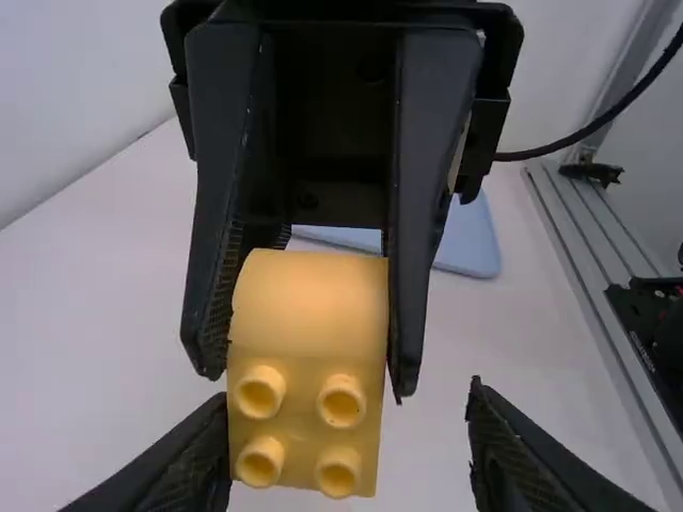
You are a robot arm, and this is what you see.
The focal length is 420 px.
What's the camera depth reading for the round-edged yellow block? about 0.078 meters
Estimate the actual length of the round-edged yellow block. about 0.047 meters
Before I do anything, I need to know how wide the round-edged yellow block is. about 0.030 meters
